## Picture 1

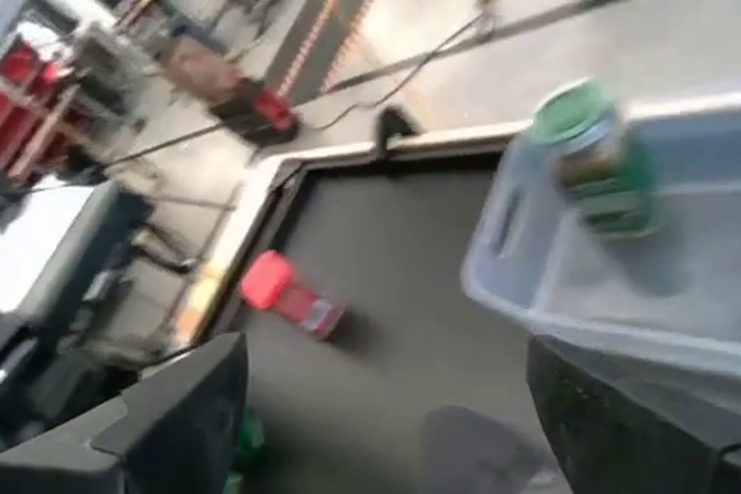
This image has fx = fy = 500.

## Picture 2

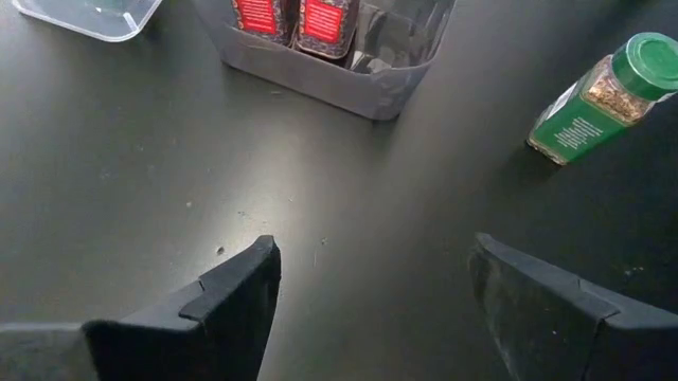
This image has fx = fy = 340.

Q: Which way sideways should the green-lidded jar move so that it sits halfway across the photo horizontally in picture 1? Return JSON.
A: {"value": "left"}
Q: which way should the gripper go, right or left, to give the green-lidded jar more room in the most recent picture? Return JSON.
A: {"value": "left"}
